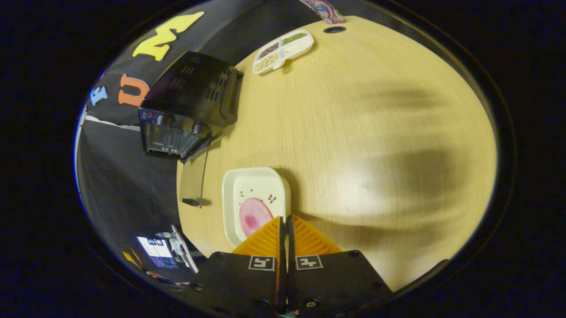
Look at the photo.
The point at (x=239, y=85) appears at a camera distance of 32.3cm.
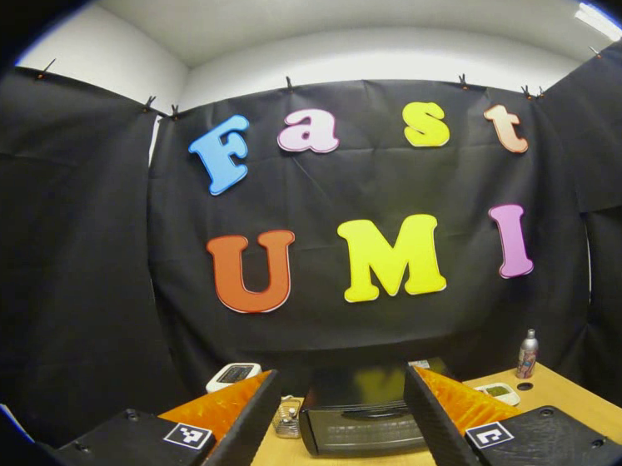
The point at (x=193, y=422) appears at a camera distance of 7.3cm.
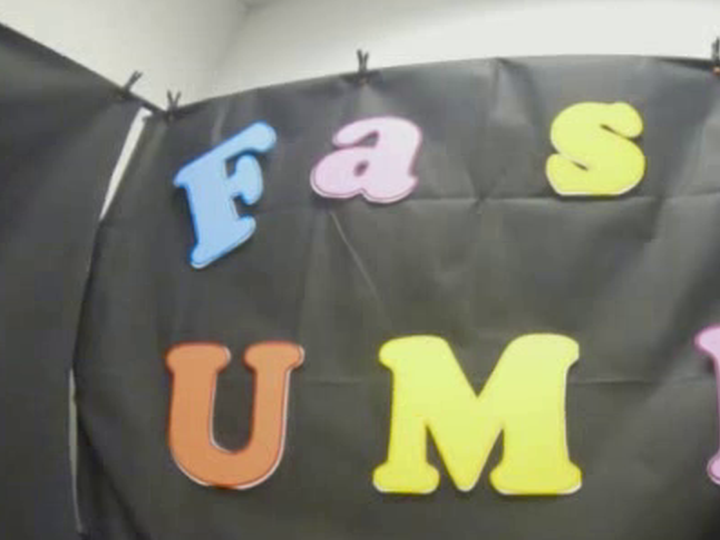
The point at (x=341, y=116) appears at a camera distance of 131.7cm.
